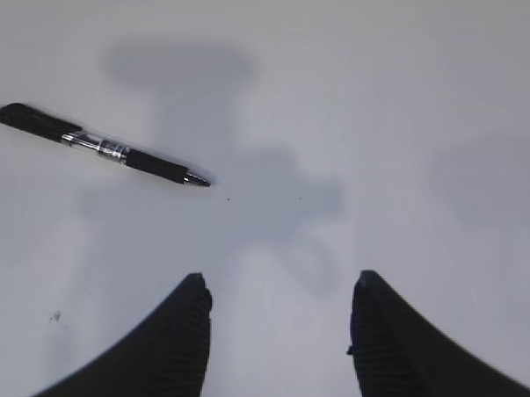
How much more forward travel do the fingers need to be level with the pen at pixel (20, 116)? 17.5cm ahead.
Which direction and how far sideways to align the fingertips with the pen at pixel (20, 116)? My estimate is 15.9cm to the left.
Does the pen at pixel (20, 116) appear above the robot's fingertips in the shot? Yes.
